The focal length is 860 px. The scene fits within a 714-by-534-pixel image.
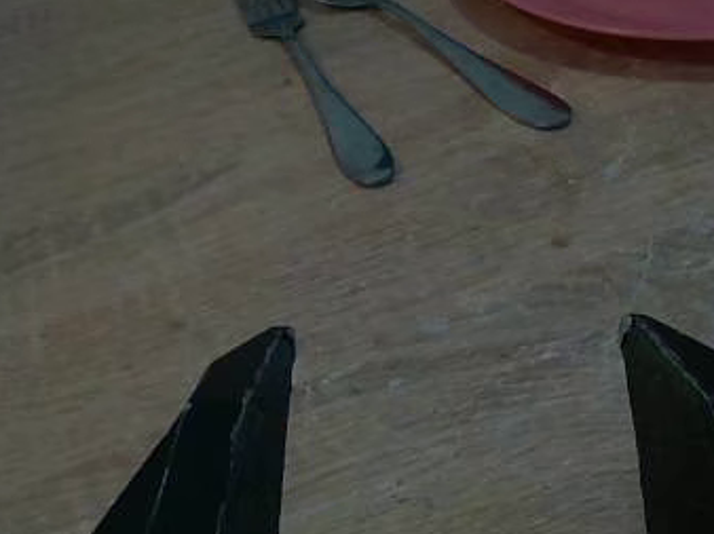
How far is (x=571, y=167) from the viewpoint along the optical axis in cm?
26.6

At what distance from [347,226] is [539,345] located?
74 mm

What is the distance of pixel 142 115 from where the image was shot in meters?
0.330

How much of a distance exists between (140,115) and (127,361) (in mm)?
127

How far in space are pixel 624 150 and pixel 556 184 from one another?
0.088ft

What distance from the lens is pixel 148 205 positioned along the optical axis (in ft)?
0.940

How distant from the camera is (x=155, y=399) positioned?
22.5 cm

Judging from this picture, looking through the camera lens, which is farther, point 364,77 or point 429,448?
point 364,77

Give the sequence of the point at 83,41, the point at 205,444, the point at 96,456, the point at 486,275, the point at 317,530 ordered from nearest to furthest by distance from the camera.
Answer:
the point at 205,444 < the point at 317,530 < the point at 96,456 < the point at 486,275 < the point at 83,41

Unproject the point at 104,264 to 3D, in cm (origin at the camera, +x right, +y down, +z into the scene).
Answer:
(-7.7, -0.1, 26.8)

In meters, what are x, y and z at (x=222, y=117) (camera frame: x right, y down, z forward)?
(-0.049, -0.055, 0.320)

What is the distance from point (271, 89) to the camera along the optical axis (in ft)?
1.078

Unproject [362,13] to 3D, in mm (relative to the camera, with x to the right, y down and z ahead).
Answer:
(2, -107, 363)

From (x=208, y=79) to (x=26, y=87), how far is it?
7.9cm

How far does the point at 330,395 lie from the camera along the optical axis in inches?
8.52

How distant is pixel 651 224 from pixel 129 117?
19.6 cm

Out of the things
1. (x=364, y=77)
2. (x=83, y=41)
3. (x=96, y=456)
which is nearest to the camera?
(x=96, y=456)

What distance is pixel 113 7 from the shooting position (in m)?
0.407

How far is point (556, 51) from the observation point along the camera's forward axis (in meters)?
0.318

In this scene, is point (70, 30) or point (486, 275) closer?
point (486, 275)

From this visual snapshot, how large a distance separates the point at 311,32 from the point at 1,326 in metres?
0.175

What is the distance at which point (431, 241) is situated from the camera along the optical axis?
25.2 cm

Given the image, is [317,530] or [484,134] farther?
[484,134]
